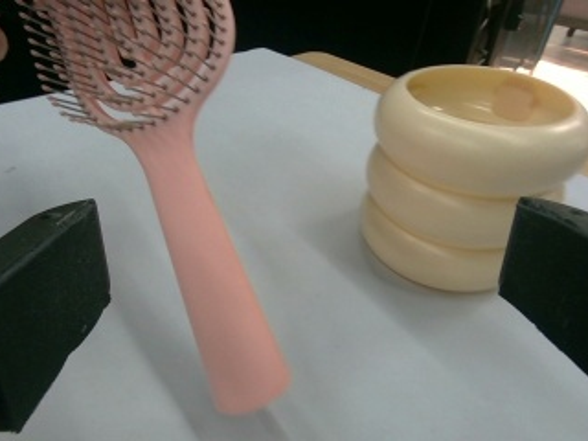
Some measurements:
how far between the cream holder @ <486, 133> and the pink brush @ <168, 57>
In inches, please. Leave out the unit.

5.2

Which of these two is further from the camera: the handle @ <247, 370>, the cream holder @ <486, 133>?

cream holder

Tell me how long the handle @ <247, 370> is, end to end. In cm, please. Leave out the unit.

10.3

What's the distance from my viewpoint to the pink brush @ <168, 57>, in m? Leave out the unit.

0.136

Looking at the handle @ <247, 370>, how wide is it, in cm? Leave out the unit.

2.4

